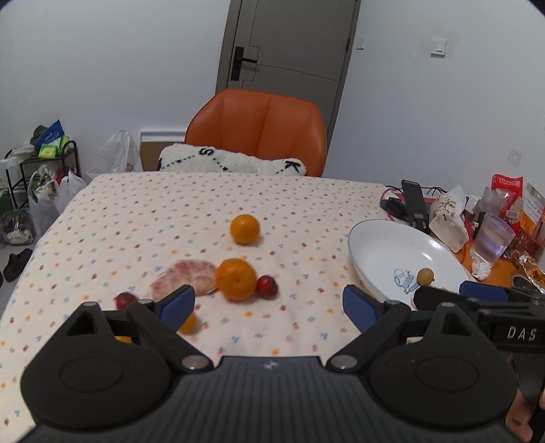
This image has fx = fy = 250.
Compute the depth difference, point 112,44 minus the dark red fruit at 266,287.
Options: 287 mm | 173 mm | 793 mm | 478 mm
793 mm

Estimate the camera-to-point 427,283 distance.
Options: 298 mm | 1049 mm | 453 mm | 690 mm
298 mm

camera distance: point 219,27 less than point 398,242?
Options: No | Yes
No

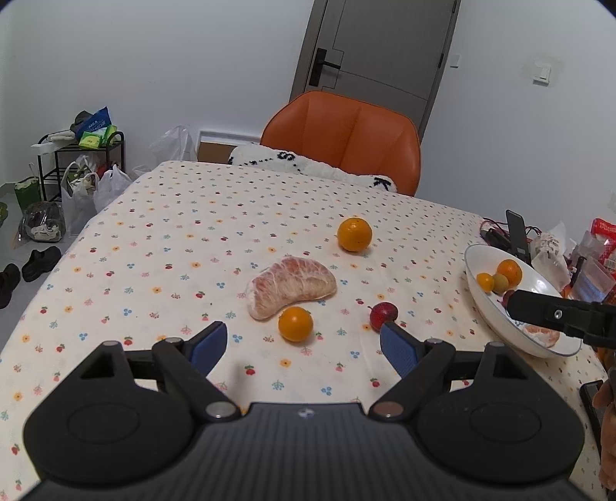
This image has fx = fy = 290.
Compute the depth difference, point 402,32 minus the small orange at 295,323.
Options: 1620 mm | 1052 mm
1052 mm

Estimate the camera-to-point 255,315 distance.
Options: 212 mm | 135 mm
212 mm

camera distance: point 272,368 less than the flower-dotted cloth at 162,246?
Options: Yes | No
Yes

